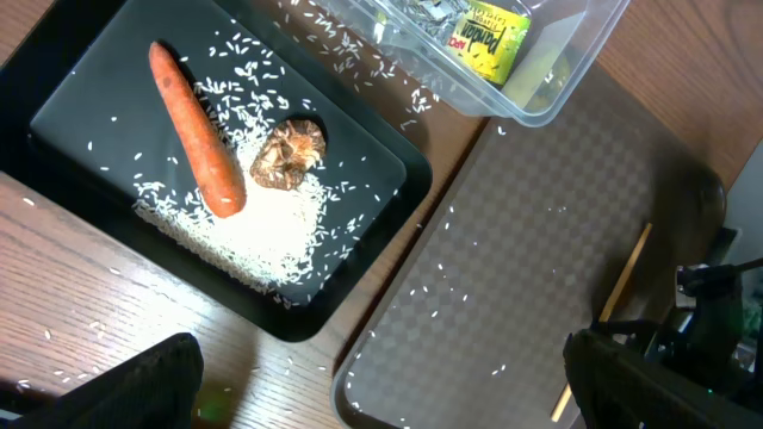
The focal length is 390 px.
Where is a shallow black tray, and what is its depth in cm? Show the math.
Location: (75, 75)
Opposite edges: (141, 252), (276, 28)
Apparent size = √((276 - 141)² + (252 - 28)²) = 262 px
True size ≈ 19.5 cm
Depth = focal length · true size / apparent size = 390 · 19.5 / 262 = 29.0 cm
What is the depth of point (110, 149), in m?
0.291
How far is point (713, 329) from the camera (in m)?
0.310
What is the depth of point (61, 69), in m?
0.271
